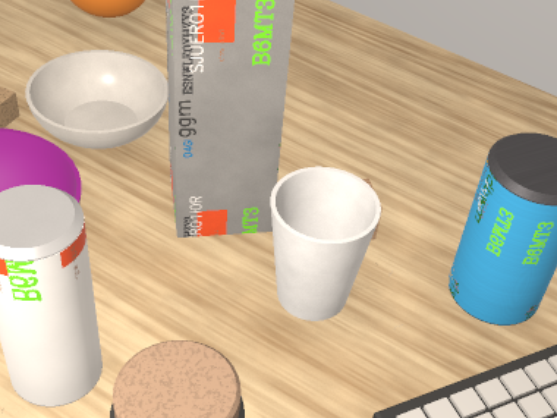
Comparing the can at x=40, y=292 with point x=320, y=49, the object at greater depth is point x=320, y=49.
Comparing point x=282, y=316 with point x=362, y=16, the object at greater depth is point x=362, y=16.
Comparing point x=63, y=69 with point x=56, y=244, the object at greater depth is point x=63, y=69.
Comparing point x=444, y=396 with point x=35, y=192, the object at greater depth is point x=444, y=396.
